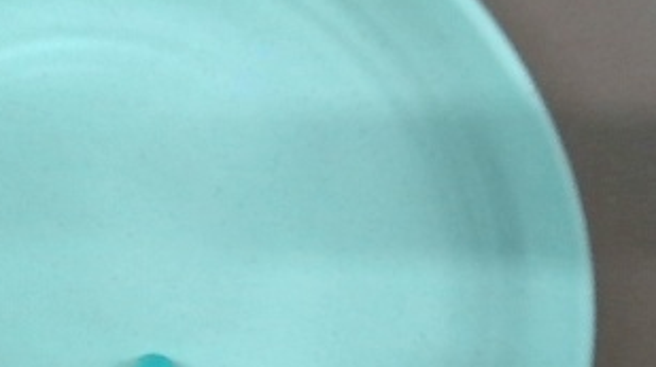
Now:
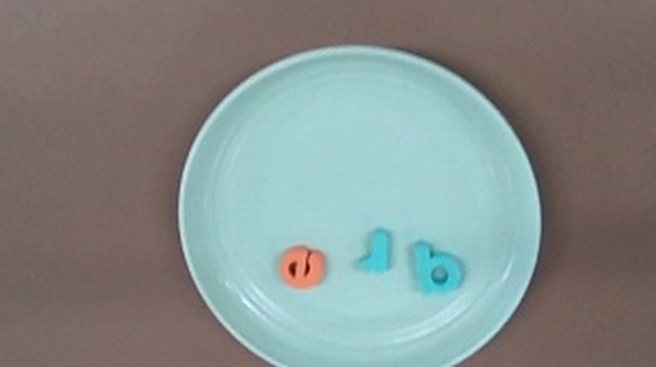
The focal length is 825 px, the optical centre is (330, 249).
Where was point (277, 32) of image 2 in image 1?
out of view
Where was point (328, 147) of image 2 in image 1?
[21, 125]
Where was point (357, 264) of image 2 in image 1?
out of view
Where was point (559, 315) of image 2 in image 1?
out of view
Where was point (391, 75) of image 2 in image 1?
out of view
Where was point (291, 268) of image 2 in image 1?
out of view
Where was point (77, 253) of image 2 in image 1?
out of view
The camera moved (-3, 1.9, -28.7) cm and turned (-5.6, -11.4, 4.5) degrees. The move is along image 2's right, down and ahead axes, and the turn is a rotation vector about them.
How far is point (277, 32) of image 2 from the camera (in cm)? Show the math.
Same point in image 1: out of view, so can't triangulate
Estimated depth ≈ 44.0 cm
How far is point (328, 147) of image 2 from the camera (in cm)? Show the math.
Same point in image 1: (21, 125)
Lens distortion: small
Corrected for the turn = (21, 125) rotated by (5.6, 11.4, -4.5) degrees = (182, 68)
Shift in x = 182 − 328 = -146 px
Pixels from centre = 182 − 330 = -148 px
Depth = (focal length × move right − pixels from centre × move ahead) / shift = (825 × (-3) − (-148) × (-28.7)) / (-146) = (-2475 − 4247.6) / (-146) = -6722.6 / (-146) = 46.0 cm
